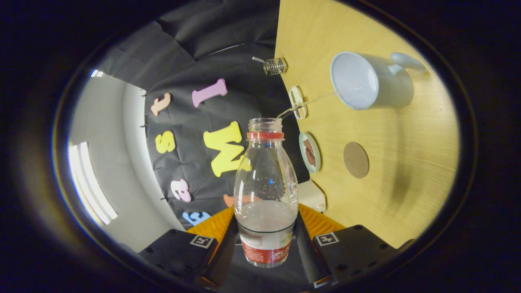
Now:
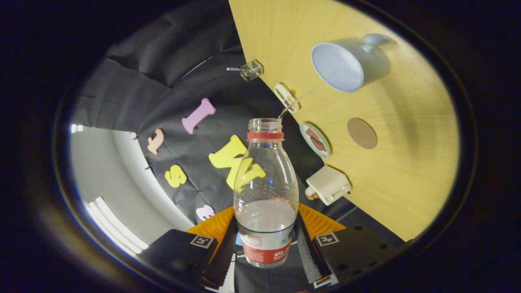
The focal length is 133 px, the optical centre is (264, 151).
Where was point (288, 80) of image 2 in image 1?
[306, 86]
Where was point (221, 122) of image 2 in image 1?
[228, 105]
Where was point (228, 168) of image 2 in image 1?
[218, 151]
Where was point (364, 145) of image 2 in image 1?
[353, 172]
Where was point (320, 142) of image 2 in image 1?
[313, 156]
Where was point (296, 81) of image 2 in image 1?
[312, 89]
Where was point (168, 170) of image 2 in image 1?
[161, 134]
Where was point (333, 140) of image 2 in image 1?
[325, 158]
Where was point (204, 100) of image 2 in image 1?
[220, 80]
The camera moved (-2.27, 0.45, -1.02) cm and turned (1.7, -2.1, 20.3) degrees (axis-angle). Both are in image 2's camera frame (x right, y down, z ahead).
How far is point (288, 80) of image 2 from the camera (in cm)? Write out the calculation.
Match in image 1: (306, 86)
Lens distortion: too large to triangulate
Depth by eye ≈ 43.6 cm
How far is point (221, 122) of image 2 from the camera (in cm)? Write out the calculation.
Match in image 1: (228, 105)
Lens distortion: too large to triangulate
Depth by eye ≈ 81.3 cm
